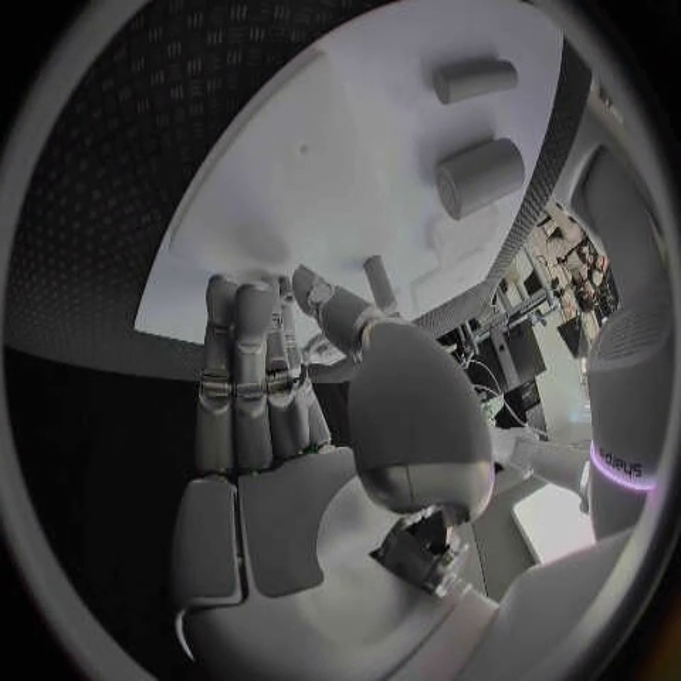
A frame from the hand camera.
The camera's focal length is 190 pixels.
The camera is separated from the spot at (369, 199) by 0.11 m.
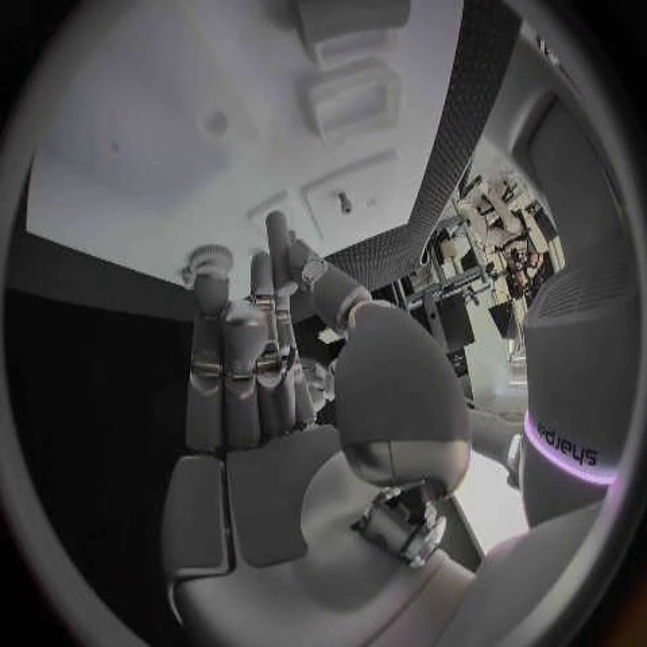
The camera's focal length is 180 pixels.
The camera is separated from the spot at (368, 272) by 0.52 m.
